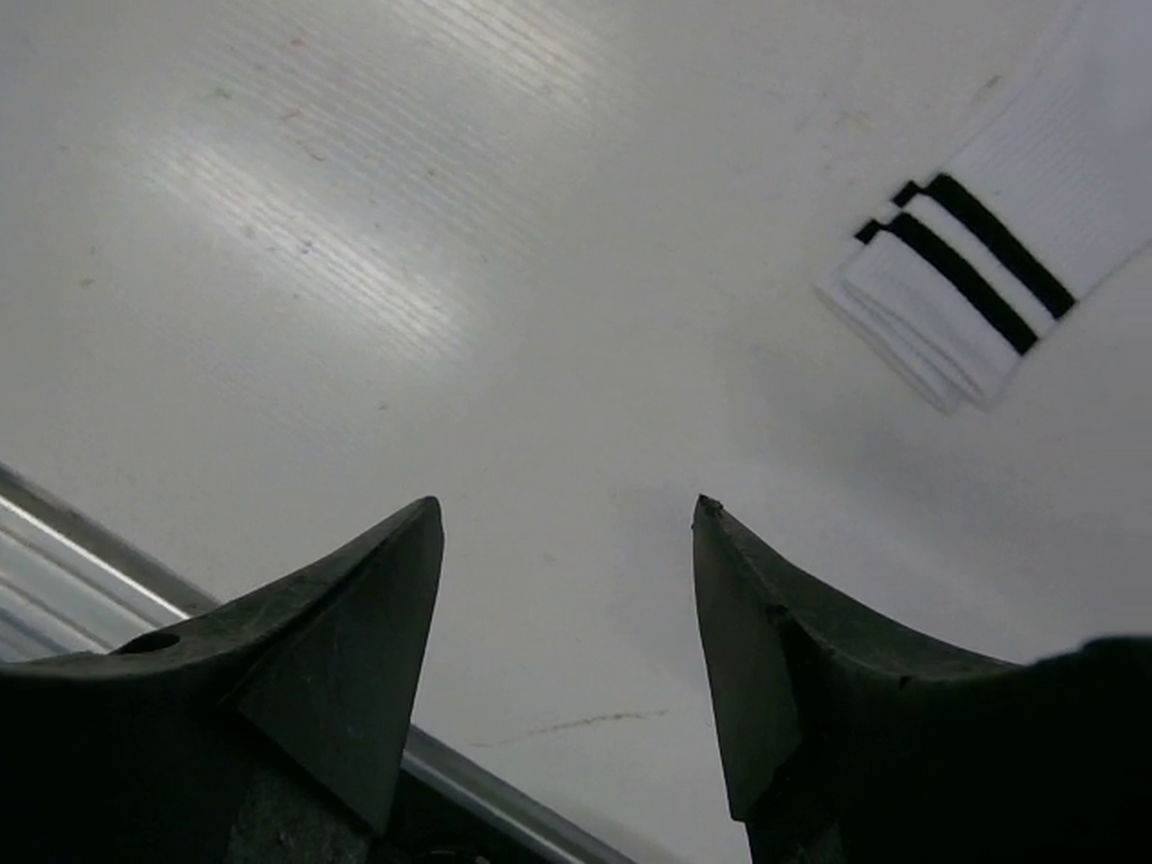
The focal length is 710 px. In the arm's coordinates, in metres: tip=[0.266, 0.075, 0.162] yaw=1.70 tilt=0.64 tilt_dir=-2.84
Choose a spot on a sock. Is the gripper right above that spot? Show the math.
Sock: at (994, 247)
Where the gripper would land: (629, 385)
Error right in the picture ≈ 0.136 m
Error up in the picture ≈ 0.056 m
Picture right, in the arm's axes = (cos(yaw), sin(yaw)) = (cos(1.70), sin(1.70)) = (-0.129, 0.992)
Picture up, in the arm's axes = (-sin(yaw), cos(yaw)) = (-0.992, -0.129)
Move = error right · picture right + error up · picture up = 0.136 · (-0.129, 0.992) + 0.056 · (-0.992, -0.129) = (-0.073, 0.128) m
Goal = tip + move = (0.266, 0.075) + (-0.073, 0.128) = (0.193, 0.203) m
Distance to move = √((-0.073)² + 0.128²) = 0.147 m
Lined up (within 0.02 m)? 0.147 ≥ 0.02, so no
